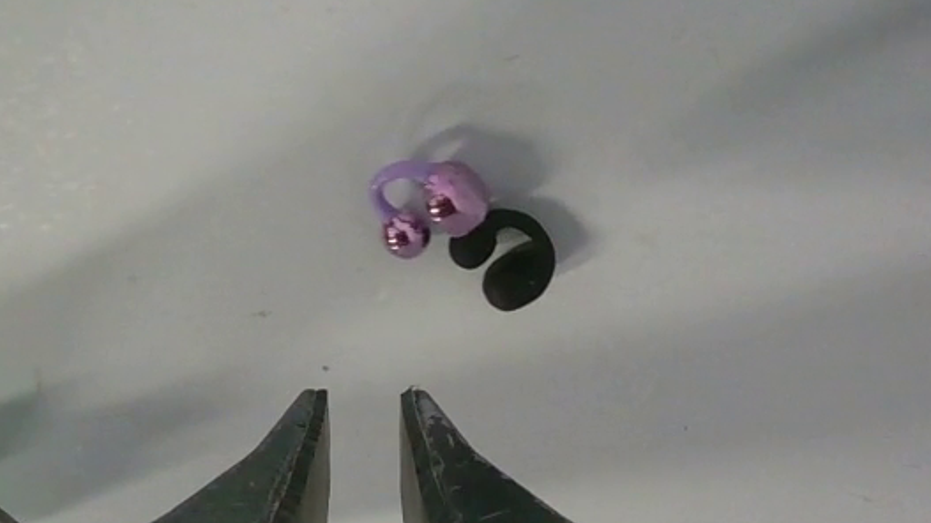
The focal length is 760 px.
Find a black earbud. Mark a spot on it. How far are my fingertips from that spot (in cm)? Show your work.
Where the fingertips would meet: pixel (364, 400), depth ≈ 14.9 cm
Black earbud: pixel (518, 274), depth ≈ 18.8 cm
Ahead = object depth - fingertip depth = 18.8 - 14.9 = 3.9 cm
Right of the fingertips ≈ 3.8 cm
Down from the fingertips ≈ -2.6 cm
Distance = √(ahead² + right² + down²) = √(3.9² + 3.8² + (-2.6)²) = 6.0 cm
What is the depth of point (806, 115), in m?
0.162
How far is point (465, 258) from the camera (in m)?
0.188
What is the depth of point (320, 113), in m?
0.181
